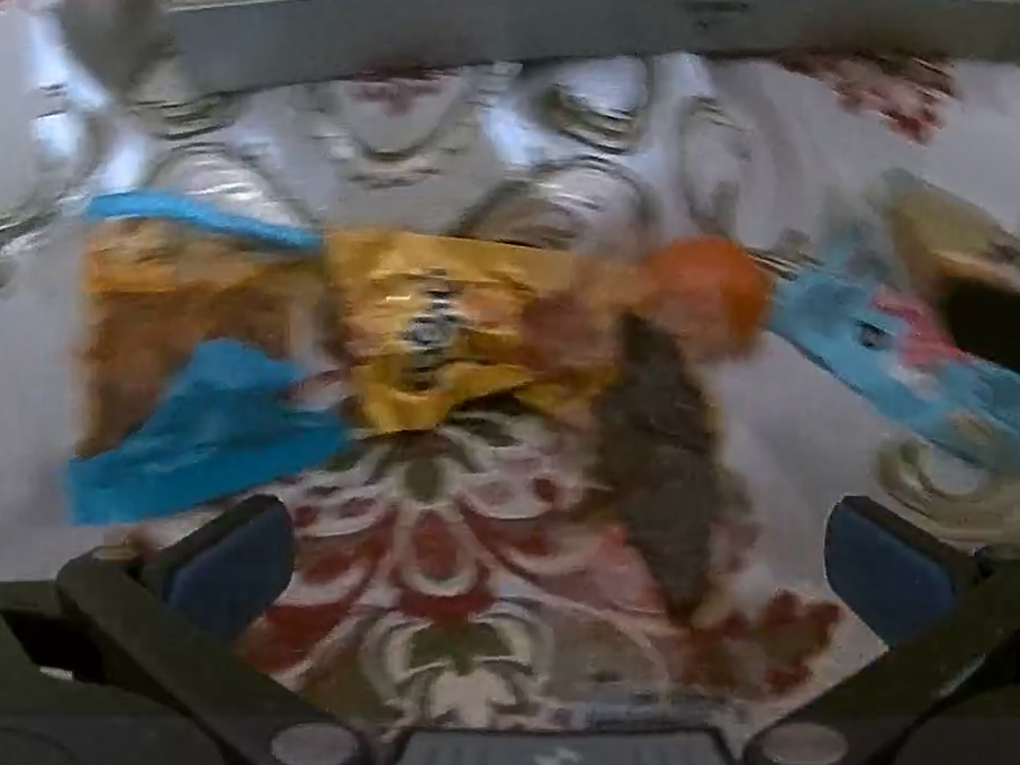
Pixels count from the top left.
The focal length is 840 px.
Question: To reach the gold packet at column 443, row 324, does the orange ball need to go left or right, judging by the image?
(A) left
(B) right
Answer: A

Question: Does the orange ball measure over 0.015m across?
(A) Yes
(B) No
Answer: A

